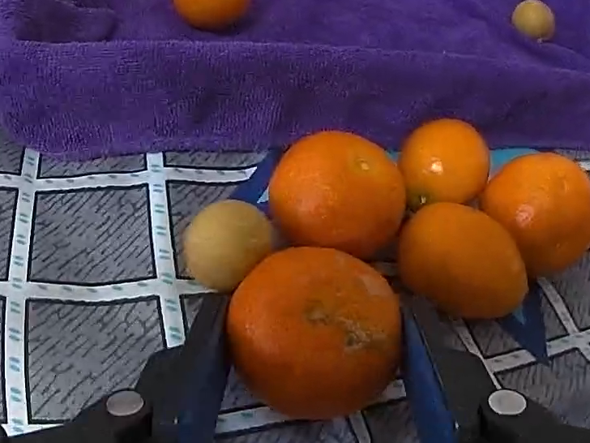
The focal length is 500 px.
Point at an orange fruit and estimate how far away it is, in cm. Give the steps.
Location: (314, 323)
Endpoints: (226, 333), (400, 333)
Apparent span = 400 - 226 = 174 px
Actual span ~ 3.8 cm
Distance = focal length * actual span / apparent span = 500 * 3.8 / 174 = 10.9 cm
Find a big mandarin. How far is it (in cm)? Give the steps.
Location: (337, 191)
Endpoints: (270, 178), (405, 205)
Apparent span = sqrt((405 - 270)**2 + (205 - 178)**2) = 138 px
Actual span ~ 3.8 cm
Distance = focal length * actual span / apparent span = 500 * 3.8 / 138 = 13.8 cm
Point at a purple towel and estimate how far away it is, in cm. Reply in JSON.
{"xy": [378, 27], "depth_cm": 23.3}
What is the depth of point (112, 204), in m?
0.140
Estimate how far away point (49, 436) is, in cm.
6.9
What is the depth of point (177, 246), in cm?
13.6
